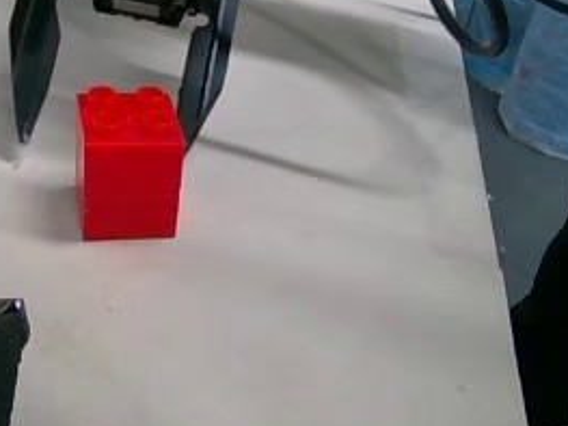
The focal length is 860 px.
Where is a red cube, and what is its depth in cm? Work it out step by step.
Pixel: (130, 130)
Opposite edges: (131, 94), (131, 238)
Size in the image = 238 − 94 = 144 px
Real size ≈ 4.7 cm
Depth = focal length × real size / size in the image = 860 × 4.7 / 144 = 28.1 cm
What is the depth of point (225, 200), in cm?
31.1
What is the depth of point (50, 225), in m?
0.281
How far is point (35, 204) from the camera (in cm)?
28.8
